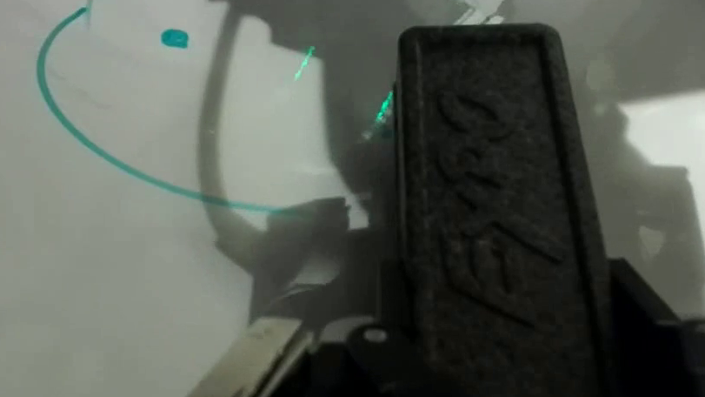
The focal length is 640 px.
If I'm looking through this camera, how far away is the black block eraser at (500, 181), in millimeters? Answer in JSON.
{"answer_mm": 158}

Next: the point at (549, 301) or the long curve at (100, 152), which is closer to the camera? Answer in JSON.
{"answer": "point at (549, 301)"}

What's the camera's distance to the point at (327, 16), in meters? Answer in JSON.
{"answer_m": 0.259}

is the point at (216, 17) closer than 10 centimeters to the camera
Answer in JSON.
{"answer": false}

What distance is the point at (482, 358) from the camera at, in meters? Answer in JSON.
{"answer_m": 0.133}

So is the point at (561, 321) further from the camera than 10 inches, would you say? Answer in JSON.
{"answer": false}

